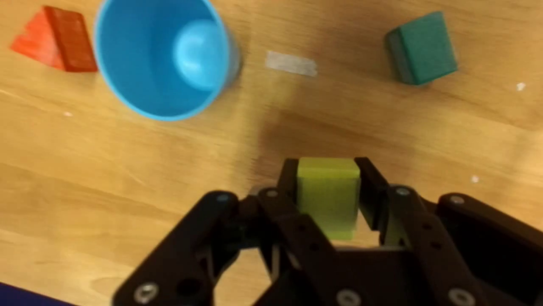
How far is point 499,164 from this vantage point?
0.249 m

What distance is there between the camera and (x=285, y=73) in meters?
0.255

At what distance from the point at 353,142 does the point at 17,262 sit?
38.3 cm

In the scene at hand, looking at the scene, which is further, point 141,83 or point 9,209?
point 9,209

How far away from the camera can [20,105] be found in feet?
0.970

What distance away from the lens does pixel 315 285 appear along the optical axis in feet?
0.242

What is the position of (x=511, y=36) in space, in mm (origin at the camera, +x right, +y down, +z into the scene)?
(173, -85, 226)

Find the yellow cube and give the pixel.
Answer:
[328, 197]

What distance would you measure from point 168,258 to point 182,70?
20.3 cm

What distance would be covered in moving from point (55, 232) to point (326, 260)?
350 millimetres

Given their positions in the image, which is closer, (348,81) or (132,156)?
(348,81)

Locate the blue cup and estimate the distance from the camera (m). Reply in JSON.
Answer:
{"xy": [135, 60], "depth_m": 0.215}

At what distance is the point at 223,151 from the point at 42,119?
179 millimetres

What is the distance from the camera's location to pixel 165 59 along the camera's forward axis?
247mm

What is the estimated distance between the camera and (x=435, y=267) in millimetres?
79

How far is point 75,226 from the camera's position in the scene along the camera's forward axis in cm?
32.2

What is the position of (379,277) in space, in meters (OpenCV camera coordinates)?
(0.029, 0.034, 0.086)

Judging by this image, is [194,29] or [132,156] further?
[132,156]

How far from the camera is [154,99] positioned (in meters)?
0.215
